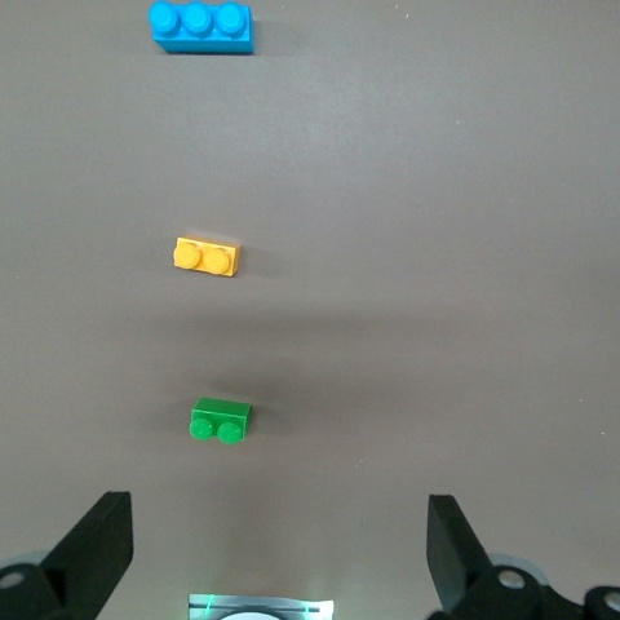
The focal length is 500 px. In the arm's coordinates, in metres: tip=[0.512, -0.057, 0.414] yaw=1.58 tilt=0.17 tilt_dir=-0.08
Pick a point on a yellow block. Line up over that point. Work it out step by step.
Yellow block: pixel (199, 255)
Going straight down, the gripper lands at: (309, 275)
Gap right in the image ≈ -0.115 m
Gap up in the image ≈ 0.032 m
Image right, in the arm's axes = (cos(yaw), sin(yaw)) = (cos(1.58), sin(1.58)) = (-0.009, 1.000)
Image up, in the arm's axes = (-sin(yaw), cos(yaw)) = (-1.000, -0.009)
Move = gap right * image right + gap up * image up = -0.115 * (-0.009, 1.000) + 0.032 * (-1.000, -0.009) = (-0.031, -0.115) m
Target = tip + move = (0.512, -0.057) + (-0.031, -0.115) = (0.481, -0.172) m
Length of the move = sqrt((-0.031)^2 + (-0.115)^2) = 0.119 m
Lined up already (within 0.02 m)? 0.119 >= 0.02, so no
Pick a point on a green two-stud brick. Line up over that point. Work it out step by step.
Green two-stud brick: pixel (225, 419)
Going straight down, the gripper lands at: (309, 275)
Gap right in the image ≈ -0.099 m
Gap up in the image ≈ -0.156 m
Image right, in the arm's axes = (cos(yaw), sin(yaw)) = (cos(1.58), sin(1.58)) = (-0.009, 1.000)
Image up, in the arm's axes = (-sin(yaw), cos(yaw)) = (-1.000, -0.009)
Move = gap right * image right + gap up * image up = -0.099 * (-0.009, 1.000) + (-0.156) * (-1.000, -0.009) = (0.157, -0.098) m
Target = tip + move = (0.512, -0.057) + (0.157, -0.098) = (0.669, -0.155) m
Length of the move = sqrt(0.157^2 + (-0.098)^2) = 0.185 m
Lined up already (within 0.02 m)? 0.185 >= 0.02, so no
